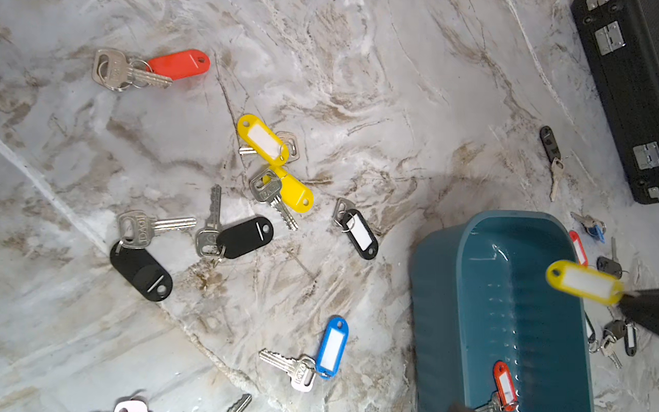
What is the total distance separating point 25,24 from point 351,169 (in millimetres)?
260

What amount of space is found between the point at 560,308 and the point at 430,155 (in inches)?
7.34

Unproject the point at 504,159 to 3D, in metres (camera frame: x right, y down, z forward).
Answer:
(0.198, -0.048, 0.440)

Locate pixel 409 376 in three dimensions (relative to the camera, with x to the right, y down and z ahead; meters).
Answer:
(0.071, 0.149, 0.326)

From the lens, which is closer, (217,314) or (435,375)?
(217,314)

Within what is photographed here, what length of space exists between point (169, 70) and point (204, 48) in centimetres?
3.7

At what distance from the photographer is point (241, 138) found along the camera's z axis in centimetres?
27.5

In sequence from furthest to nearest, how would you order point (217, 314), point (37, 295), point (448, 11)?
point (448, 11) > point (217, 314) > point (37, 295)

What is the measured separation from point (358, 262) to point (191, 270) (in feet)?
0.481

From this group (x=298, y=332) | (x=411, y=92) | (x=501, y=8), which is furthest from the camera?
(x=501, y=8)

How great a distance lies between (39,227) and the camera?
0.196 metres

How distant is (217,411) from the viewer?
0.766 feet

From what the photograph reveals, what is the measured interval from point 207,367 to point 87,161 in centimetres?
15.8

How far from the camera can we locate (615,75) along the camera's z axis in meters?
0.548

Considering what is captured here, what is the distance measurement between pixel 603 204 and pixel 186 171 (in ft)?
1.829

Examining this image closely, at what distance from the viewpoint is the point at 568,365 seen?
358 mm

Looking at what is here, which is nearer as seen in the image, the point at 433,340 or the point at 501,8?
the point at 433,340

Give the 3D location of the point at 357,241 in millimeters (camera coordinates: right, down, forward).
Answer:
(22, 31, 313)

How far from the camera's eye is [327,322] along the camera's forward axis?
0.290 m

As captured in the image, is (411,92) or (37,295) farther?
(411,92)

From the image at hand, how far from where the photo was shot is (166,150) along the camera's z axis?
24.4 cm

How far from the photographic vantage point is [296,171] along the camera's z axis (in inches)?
11.67

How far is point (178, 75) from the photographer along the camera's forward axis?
0.251 m
